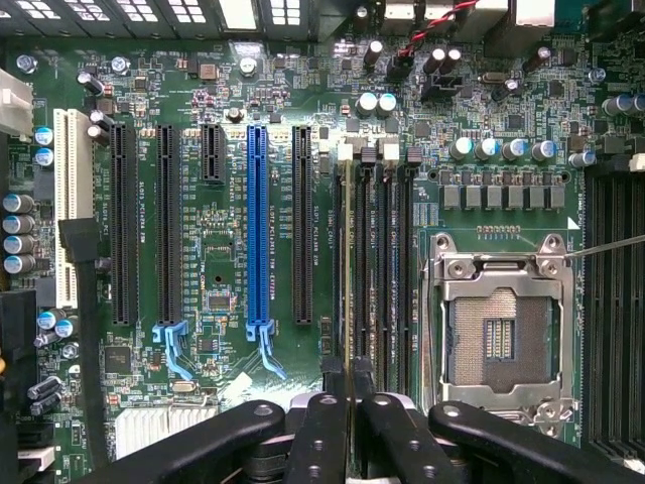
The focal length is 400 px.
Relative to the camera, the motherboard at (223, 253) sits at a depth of seven inches.
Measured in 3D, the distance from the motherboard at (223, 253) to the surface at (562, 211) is seven inches.
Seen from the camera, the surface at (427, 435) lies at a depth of four inches.
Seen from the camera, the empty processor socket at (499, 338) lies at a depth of eight inches.
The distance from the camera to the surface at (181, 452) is three inches.
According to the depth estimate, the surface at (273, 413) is four inches from the camera.
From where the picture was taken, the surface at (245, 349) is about seven inches away.
